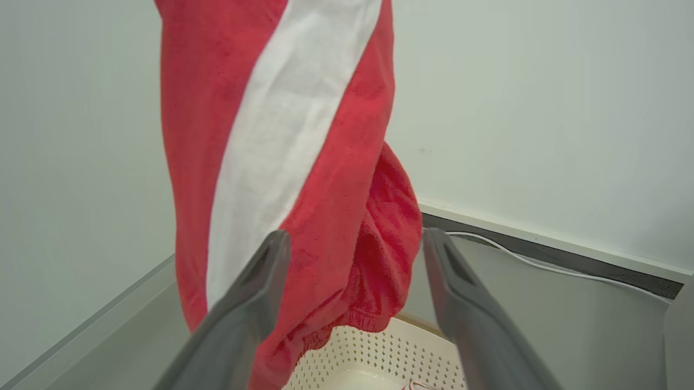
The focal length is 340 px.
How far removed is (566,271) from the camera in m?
0.602

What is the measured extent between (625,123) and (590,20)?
0.147 meters

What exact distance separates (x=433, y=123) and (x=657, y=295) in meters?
0.465

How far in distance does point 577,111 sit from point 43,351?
2.747 ft

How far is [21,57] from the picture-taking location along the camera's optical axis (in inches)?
14.79

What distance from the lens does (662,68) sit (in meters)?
0.410

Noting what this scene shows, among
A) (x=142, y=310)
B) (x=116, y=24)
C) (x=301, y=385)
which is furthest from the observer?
(x=142, y=310)

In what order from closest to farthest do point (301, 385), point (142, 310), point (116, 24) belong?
1. point (301, 385)
2. point (116, 24)
3. point (142, 310)

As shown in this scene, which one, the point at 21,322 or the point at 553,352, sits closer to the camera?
the point at 21,322

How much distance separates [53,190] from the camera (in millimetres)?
440

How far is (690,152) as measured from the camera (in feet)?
1.398

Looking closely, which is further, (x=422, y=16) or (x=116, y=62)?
(x=422, y=16)

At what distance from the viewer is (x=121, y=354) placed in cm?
48.9

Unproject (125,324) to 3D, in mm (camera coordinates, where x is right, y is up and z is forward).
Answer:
(-370, -216, 542)

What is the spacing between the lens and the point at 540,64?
0.494 m

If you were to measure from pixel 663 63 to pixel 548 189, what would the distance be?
22.4 centimetres

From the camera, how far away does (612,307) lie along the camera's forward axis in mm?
537

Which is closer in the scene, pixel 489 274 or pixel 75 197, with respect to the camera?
pixel 75 197

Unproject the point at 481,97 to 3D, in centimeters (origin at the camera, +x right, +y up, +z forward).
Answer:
(22.2, 16.1, 56.8)

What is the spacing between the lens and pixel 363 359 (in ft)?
1.361

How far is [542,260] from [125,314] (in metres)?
0.744

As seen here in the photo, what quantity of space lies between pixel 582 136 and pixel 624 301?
289 mm

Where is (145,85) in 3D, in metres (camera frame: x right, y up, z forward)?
(-0.297, 0.162, 0.498)
